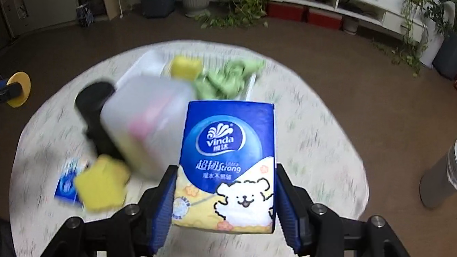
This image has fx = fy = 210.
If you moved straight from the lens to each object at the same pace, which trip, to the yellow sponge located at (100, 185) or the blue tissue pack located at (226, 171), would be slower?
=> the yellow sponge
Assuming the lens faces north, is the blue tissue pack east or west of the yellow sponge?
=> east
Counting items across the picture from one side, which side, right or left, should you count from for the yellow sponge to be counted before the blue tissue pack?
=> left
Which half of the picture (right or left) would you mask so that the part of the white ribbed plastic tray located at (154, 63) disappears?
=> left
